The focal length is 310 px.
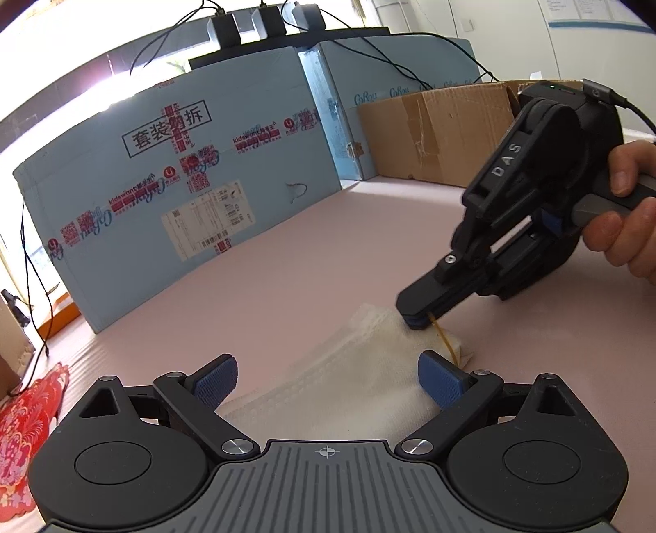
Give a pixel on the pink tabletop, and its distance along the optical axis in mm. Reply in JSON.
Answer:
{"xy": [328, 246], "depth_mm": 345}

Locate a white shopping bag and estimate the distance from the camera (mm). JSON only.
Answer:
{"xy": [349, 381], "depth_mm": 160}

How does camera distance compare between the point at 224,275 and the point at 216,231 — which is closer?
the point at 224,275

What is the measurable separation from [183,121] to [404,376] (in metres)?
0.420

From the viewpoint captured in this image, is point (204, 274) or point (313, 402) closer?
point (313, 402)

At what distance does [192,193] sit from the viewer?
0.391m

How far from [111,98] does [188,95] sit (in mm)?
3438

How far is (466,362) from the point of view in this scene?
6.17 inches

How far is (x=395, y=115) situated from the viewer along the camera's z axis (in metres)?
0.411

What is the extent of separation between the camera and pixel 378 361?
0.543 feet

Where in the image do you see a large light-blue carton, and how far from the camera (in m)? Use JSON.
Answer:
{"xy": [185, 172], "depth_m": 0.377}

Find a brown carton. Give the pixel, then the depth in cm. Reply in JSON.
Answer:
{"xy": [435, 131], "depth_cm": 36.2}

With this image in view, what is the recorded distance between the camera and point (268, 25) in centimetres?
37.1

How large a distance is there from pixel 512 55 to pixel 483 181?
2.204 m

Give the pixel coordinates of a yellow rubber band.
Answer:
[448, 346]

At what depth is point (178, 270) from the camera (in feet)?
1.345

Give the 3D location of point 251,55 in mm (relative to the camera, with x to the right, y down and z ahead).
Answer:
(-120, -352, 365)

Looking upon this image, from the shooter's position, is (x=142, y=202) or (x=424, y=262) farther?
(x=142, y=202)

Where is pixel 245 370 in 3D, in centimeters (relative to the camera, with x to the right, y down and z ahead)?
(-6.1, 6.3, 21.1)

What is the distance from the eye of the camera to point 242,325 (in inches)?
10.39

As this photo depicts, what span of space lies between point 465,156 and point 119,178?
46.0 cm

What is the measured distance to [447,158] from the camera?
0.373m
